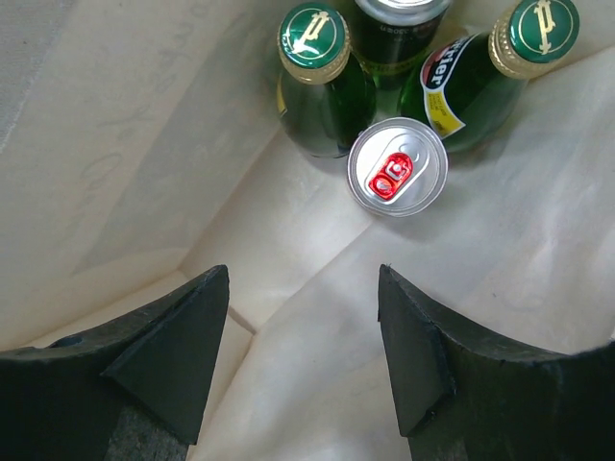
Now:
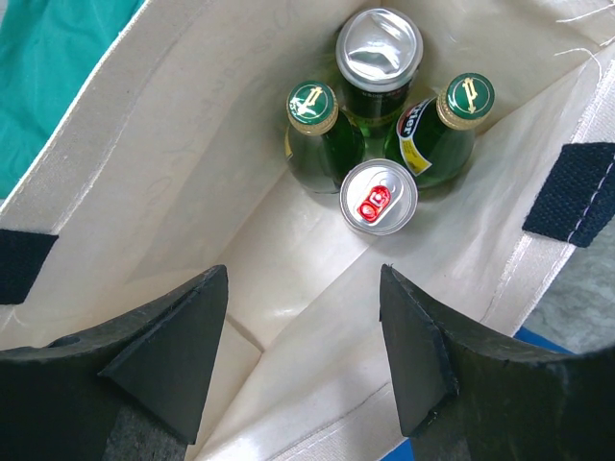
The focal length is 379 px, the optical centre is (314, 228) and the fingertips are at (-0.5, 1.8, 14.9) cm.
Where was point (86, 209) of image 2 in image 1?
out of view
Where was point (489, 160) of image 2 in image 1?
[542, 125]
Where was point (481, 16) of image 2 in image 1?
out of view
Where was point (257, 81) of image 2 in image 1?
[240, 20]
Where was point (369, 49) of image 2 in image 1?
out of view
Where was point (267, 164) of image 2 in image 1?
[256, 124]
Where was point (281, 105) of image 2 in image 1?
[272, 50]
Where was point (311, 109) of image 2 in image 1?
[312, 46]
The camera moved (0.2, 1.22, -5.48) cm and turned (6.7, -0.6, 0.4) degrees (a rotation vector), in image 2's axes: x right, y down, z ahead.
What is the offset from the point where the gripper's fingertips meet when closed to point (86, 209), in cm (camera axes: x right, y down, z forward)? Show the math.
Match in image 1: out of view, so can't triangulate
Depth ≈ 17.9 cm
Right of the camera = (x − centre x) × depth / focal length = (86 − 314) × 17.9 / 379 = -10.8 cm
Down from the camera = (y − centre y) × depth / focal length = (209 − 228) × 17.9 / 379 = -0.9 cm
From the fingertips = (right, down, depth) − fingertips = (-10.8, -0.9, 17.9) − (-0.5, 1.8, 14.9) = (-10.3, -2.7, 3.0) cm
If I closed now, would that point be between the fingertips? no
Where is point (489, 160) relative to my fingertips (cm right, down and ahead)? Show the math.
Match in image 1: (542, 125)
Lens distortion: small
With the camera's turn undone = (542, 125) rotated by (-6.7, 0.6, -0.4) degrees = (541, 169)
Shift in x = 541 − 489 = 52 px
Pixels from centre = 541 − 314 = 227 px
Depth = (focal length × move right − pixels from centre × move ahead) / shift = (379 × 0.2 − 227 × (-5.48)) / 52 = (75.8 − (-1243.96)) / 52 = 1319.76 / 52 = 25.4 cm
Right of the camera = (x − centre x) × depth / focal length = (489 − 314) × 25.4 / 379 = 11.7 cm
Down from the camera = (y − centre y) × depth / focal length = (160 − 228) × 25.4 / 379 = -4.6 cm
From the fingertips = (right, down, depth) − fingertips = (11.7, -4.6, 25.4) − (-0.5, 1.8, 14.9) = (12.2, -6.4, 10.5) cm
If I closed now, would that point be between the fingertips? no
